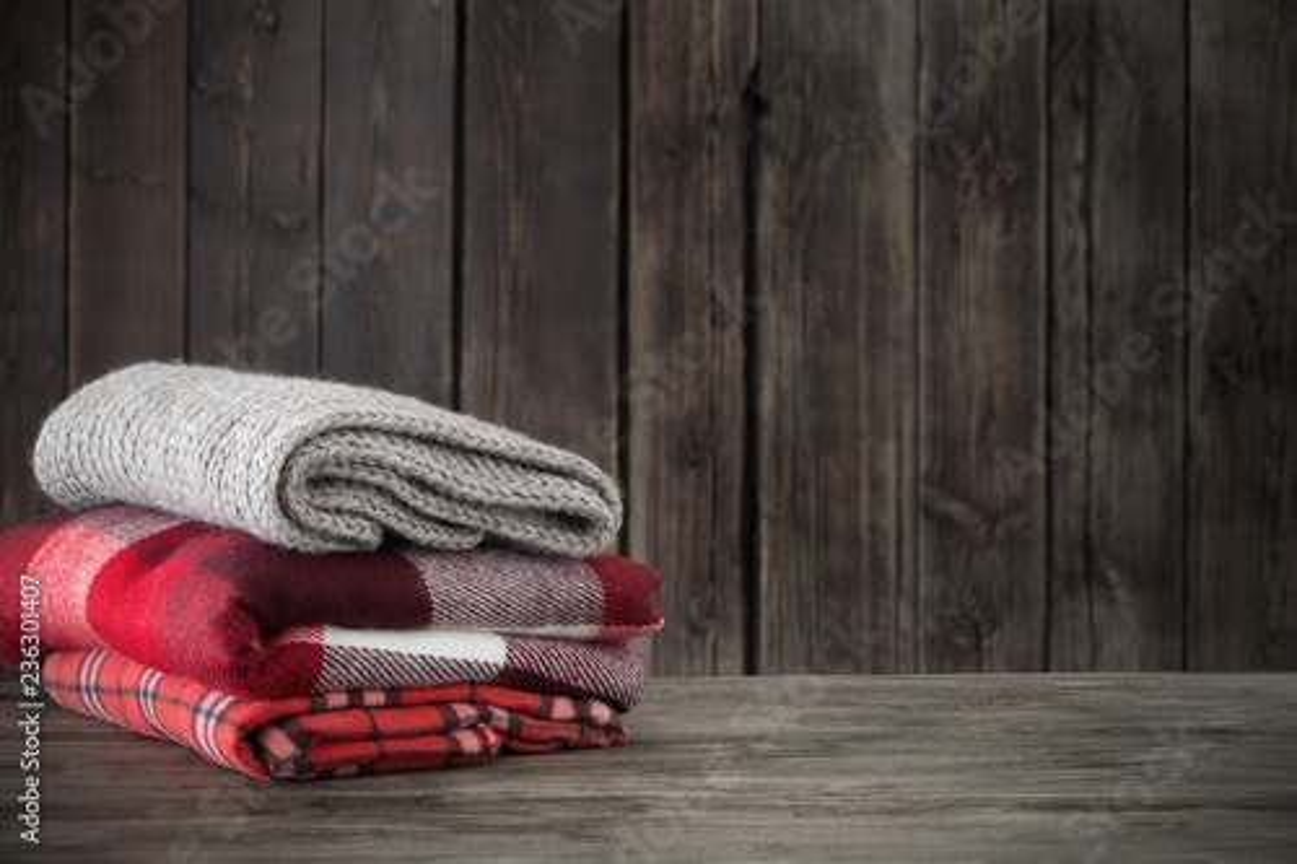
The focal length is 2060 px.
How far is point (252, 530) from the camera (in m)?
1.145
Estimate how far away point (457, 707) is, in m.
1.183
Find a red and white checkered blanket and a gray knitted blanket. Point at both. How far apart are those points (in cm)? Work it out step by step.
Red and white checkered blanket: pixel (325, 720), depth ≈ 113.4 cm
Gray knitted blanket: pixel (320, 463), depth ≈ 113.8 cm
Offset across the image ≈ 14.2 cm
Depth offset = 113.8 − 113.4 = 0.4 cm
Distance = √(offset across the image² + depth offset²) = √(14.2² + 0.4²) = 14.2 cm
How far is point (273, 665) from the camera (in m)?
1.116
